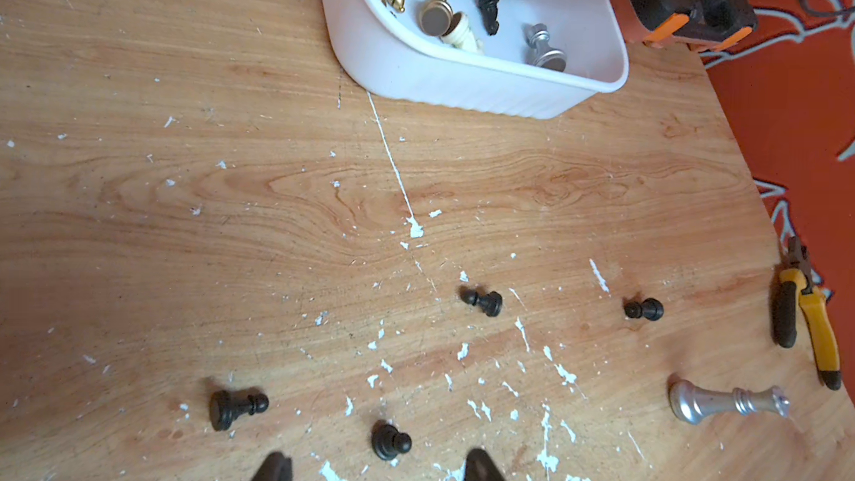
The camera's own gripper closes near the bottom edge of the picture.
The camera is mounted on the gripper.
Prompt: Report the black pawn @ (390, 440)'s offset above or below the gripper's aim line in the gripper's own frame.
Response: 0.091 m down

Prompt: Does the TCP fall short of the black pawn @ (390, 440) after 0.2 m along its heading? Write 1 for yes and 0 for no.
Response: 0

